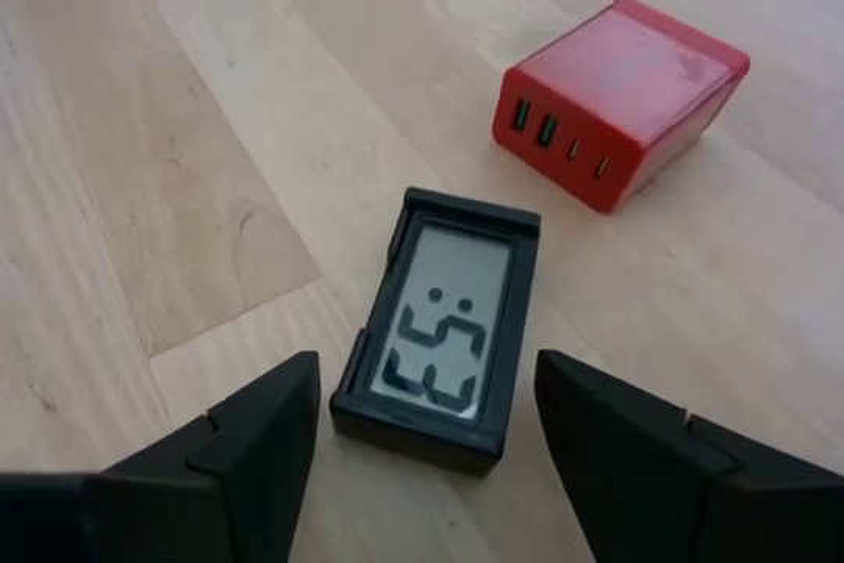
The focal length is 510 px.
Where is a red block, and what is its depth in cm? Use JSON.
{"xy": [613, 99], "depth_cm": 13.2}
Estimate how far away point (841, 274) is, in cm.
13.5
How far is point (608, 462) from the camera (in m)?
0.077
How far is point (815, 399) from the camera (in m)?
0.116
